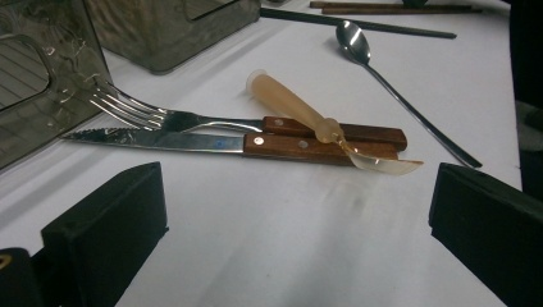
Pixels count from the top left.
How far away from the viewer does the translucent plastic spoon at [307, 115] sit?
17.5 centimeters
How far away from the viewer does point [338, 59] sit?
26.8 centimeters
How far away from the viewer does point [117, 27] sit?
21.0 centimeters
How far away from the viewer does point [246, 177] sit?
16.5 centimeters
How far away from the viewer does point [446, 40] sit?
32.5 centimeters
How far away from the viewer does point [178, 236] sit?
13.7 centimeters
